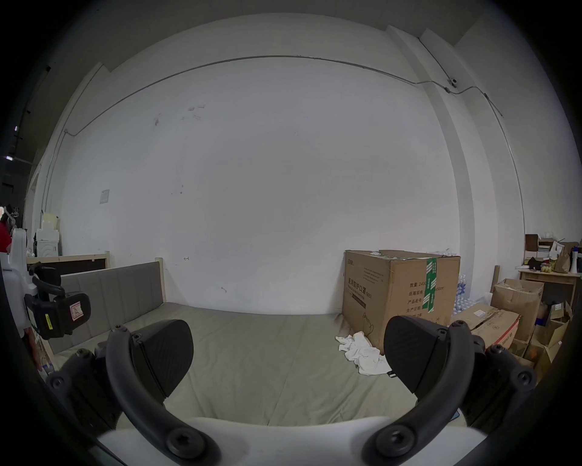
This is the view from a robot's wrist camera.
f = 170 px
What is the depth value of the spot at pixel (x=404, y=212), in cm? 129 cm
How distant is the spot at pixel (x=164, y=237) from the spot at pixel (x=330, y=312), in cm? 151 cm
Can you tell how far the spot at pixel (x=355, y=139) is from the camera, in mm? 1292 mm
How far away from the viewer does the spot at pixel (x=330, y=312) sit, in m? 1.24 m
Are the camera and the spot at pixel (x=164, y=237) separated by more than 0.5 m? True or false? true
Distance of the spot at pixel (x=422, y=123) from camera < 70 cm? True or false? false
